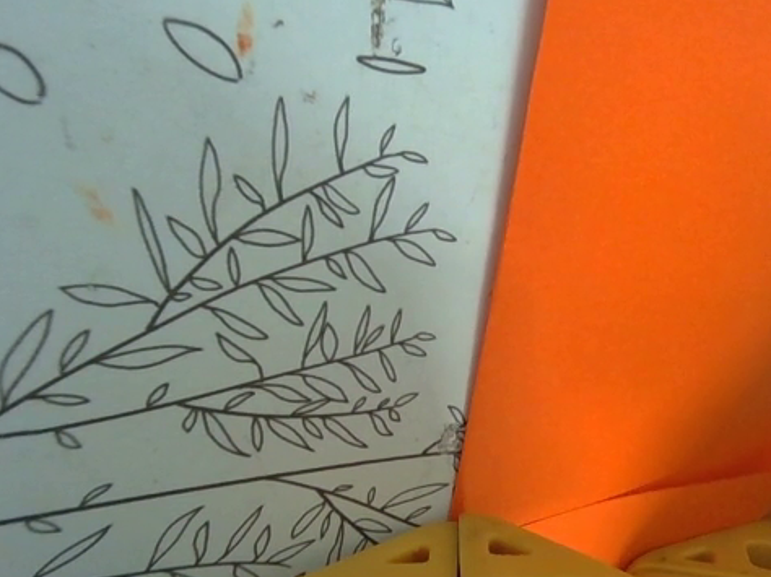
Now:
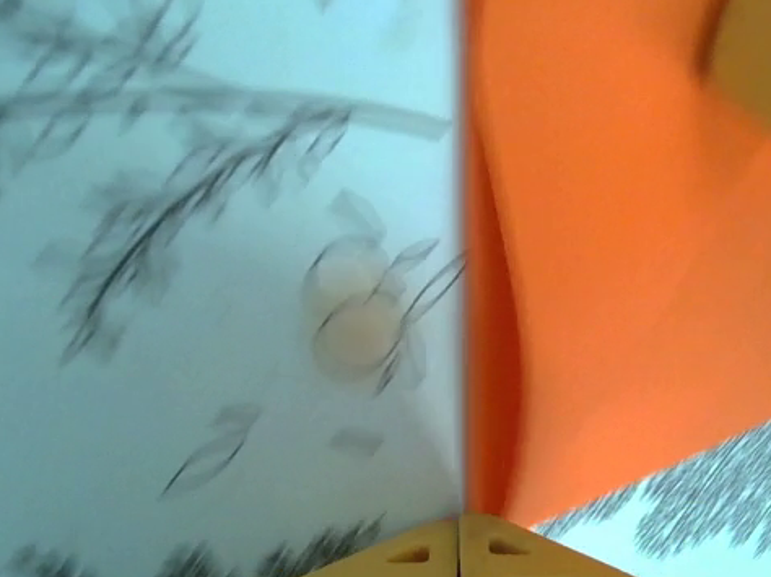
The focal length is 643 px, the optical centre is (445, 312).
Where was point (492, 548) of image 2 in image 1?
on the gripper
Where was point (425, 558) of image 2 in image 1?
on the gripper
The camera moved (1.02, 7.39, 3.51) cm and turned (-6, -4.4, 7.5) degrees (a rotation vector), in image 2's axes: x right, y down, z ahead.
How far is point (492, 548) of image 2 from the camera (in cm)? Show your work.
Match in image 1: it moves with the camera, so can't triangulate
Depth by eye ≈ 8.2 cm
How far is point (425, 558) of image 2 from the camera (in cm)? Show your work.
Match in image 1: it moves with the camera, so can't triangulate
Depth by eye ≈ 8.0 cm
